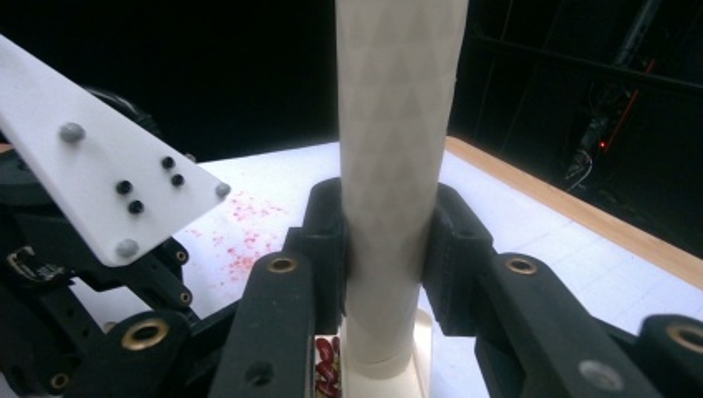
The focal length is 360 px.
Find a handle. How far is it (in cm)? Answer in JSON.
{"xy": [397, 125], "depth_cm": 7.0}
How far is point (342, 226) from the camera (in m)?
0.083
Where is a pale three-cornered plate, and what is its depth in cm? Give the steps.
Position in the image: (98, 181)
Edge pixels: (56, 201), (116, 111)
Span in the image = √((116 − 56)² + (201 − 111)²) = 108 px
True span ≈ 3.5 cm
Depth = focal length × true span / span in the image = 360 × 3.5 / 108 = 11.7 cm
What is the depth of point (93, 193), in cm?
11.4
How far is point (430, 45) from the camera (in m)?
0.064
